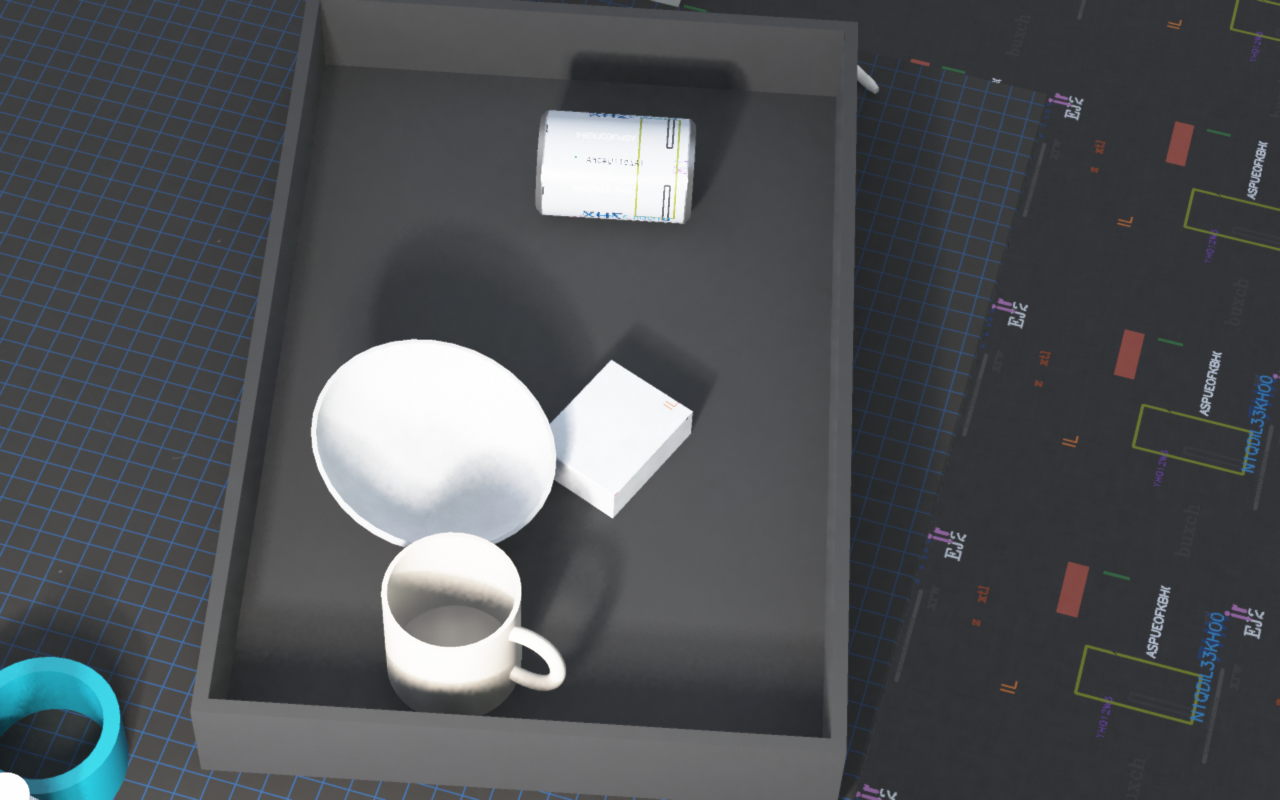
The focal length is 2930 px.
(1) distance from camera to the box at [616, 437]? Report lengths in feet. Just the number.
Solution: 6.4
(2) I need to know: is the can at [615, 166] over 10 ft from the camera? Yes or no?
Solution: No
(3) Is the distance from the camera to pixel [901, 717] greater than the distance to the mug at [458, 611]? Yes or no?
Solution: Yes
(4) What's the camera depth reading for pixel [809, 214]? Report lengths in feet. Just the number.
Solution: 6.9
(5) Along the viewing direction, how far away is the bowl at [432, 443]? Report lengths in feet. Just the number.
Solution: 6.4
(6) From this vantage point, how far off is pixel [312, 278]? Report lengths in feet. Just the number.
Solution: 6.8
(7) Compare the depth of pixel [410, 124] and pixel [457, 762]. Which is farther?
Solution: pixel [410, 124]
